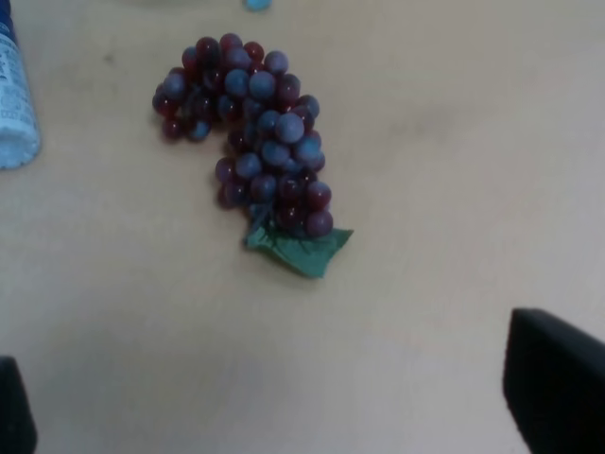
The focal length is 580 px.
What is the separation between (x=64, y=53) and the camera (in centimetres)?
50.3

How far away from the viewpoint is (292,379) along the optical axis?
0.360 meters

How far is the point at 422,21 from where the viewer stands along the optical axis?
1.656 ft

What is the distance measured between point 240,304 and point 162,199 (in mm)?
105

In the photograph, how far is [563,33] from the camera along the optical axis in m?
0.491

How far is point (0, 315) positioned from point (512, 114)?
15.61 inches

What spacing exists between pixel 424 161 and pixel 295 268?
130mm

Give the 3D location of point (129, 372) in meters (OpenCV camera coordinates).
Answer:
(-0.113, 0.084, 0.368)

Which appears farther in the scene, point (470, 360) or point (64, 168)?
point (64, 168)

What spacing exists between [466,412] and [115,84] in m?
0.369

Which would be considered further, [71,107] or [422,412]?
[71,107]

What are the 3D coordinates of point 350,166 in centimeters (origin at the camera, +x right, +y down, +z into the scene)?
(3.2, -5.4, 43.5)

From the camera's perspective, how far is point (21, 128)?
42.2 cm

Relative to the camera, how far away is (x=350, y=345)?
1.212 ft

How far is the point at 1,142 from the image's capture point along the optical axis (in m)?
0.422

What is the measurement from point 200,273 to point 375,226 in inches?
4.98

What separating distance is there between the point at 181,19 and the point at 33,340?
0.303 m

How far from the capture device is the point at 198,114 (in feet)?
1.396

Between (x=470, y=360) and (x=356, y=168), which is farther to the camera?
(x=356, y=168)

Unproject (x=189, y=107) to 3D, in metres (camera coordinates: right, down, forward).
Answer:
(-0.087, -0.097, 0.429)

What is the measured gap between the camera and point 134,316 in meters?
0.386
